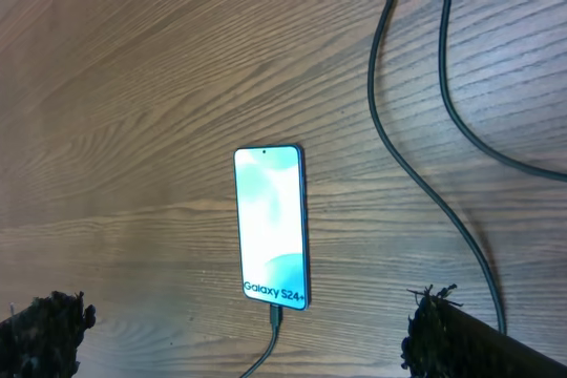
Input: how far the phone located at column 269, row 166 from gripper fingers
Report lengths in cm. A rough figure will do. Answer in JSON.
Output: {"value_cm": 24}
